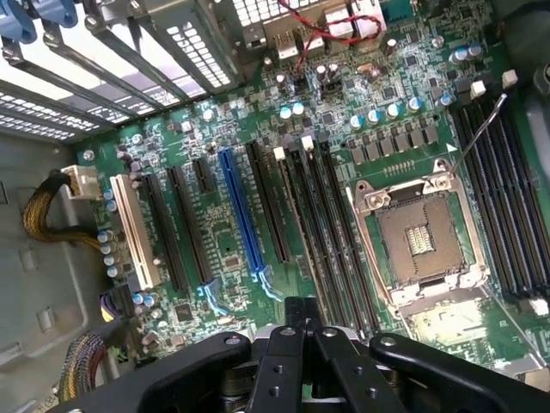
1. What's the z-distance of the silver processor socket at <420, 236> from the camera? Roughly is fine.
238 mm
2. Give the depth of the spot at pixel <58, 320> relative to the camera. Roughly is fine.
214 mm
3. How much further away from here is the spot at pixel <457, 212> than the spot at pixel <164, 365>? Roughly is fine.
148 mm
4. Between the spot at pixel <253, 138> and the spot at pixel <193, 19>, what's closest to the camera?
The spot at pixel <193, 19>
